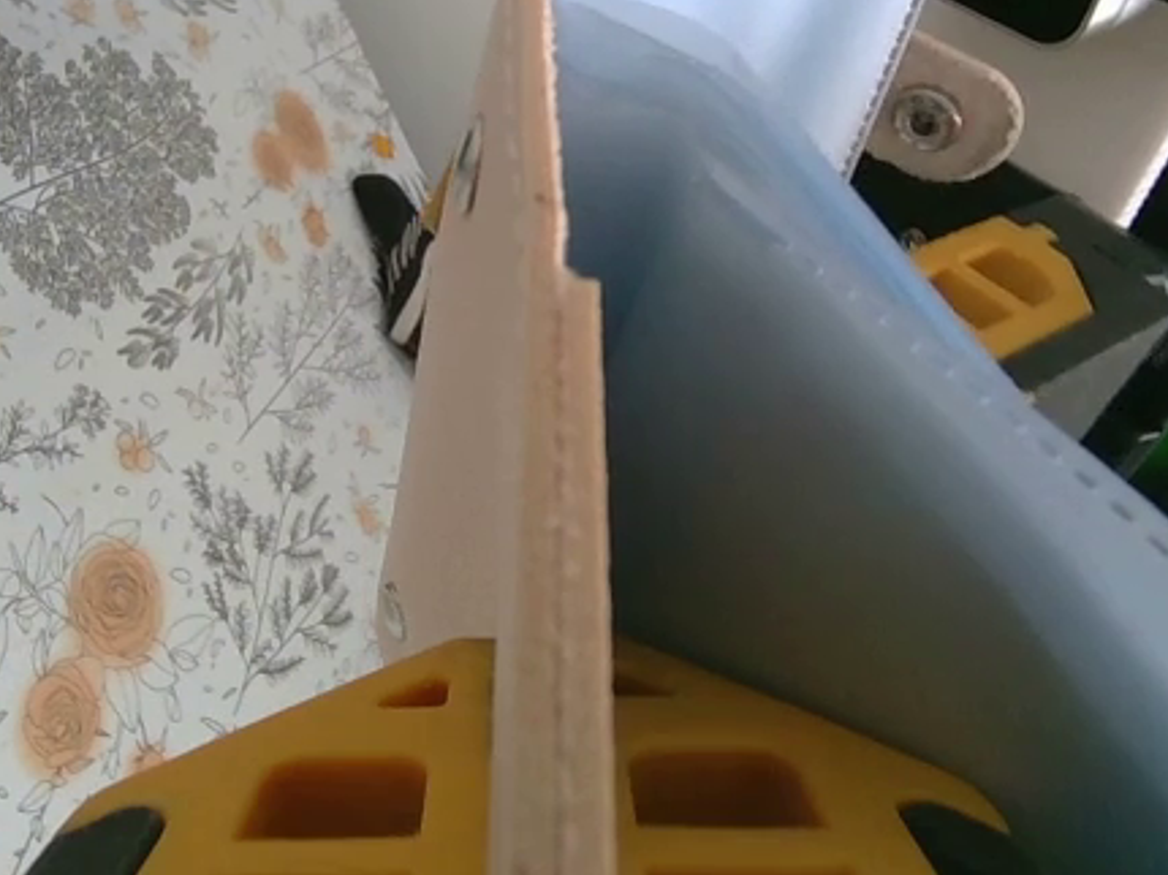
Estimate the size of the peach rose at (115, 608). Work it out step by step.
Physical span ≈ 3.6 cm
Edge pixels: (115, 542), (115, 658)
Span in the image = 658 - 542 = 116 px
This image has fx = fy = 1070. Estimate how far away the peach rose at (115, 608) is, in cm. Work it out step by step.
Depth = focal length * physical span / span in the image = 1070 * 3.6 / 116 = 33.2 cm
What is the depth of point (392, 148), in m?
0.650
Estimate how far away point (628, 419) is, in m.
0.083
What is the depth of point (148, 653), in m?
0.344
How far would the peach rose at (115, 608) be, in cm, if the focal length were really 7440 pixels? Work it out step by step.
Depth = focal length * physical span / span in the image = 7440 * 3.6 / 116 = 230.9 cm
